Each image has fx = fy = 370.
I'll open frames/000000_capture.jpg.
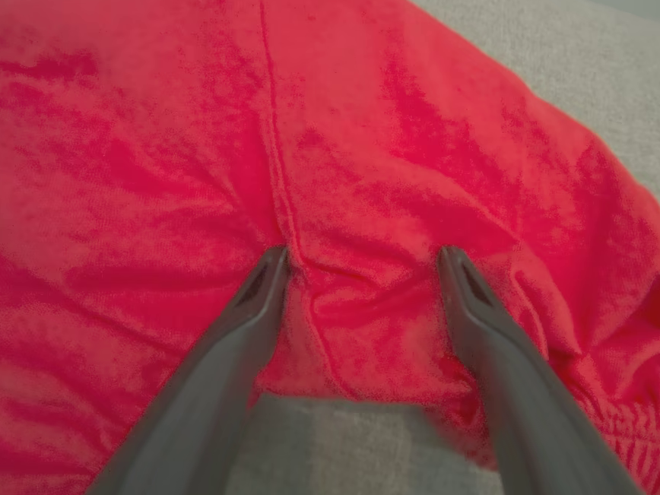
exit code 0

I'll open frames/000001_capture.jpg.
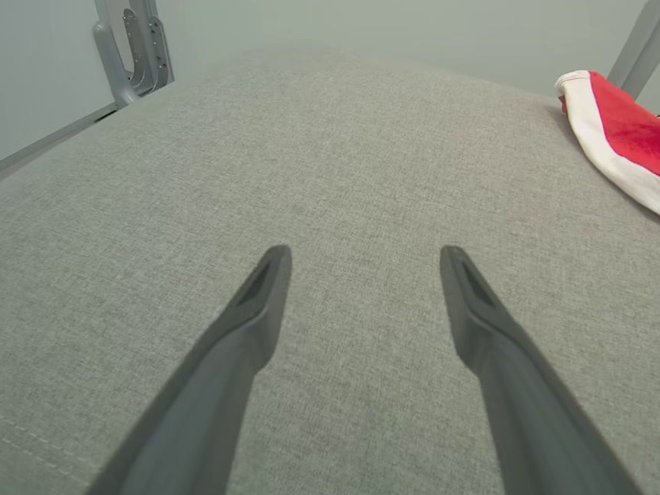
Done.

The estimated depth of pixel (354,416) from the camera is 15.8cm.
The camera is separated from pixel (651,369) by 16.8cm.
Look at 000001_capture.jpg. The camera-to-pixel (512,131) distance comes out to 30.6cm.
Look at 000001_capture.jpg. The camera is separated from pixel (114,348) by 17.3cm.
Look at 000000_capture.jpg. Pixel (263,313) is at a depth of 8.2cm.
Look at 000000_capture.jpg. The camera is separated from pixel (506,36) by 17.2cm.
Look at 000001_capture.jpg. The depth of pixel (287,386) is 16.4cm.
